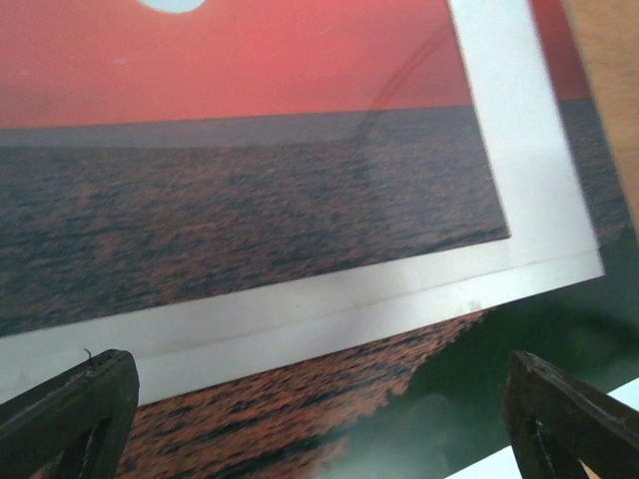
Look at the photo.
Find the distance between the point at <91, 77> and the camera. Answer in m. 0.122 meters
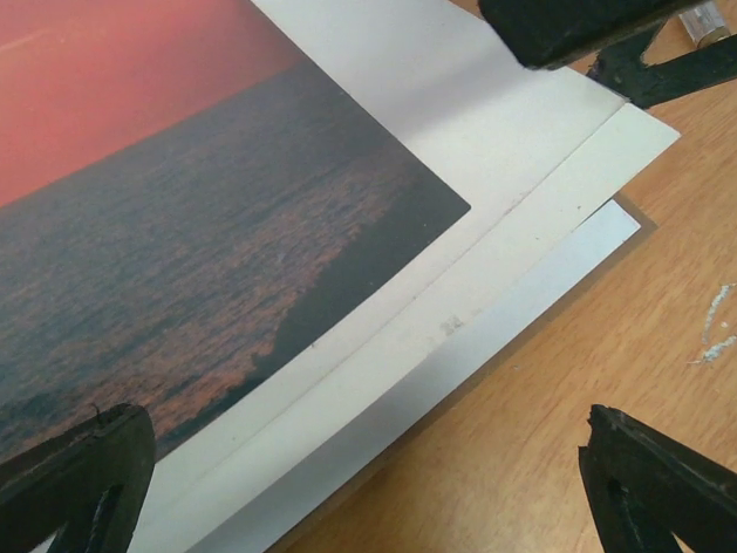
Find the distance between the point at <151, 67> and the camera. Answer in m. 0.204 meters
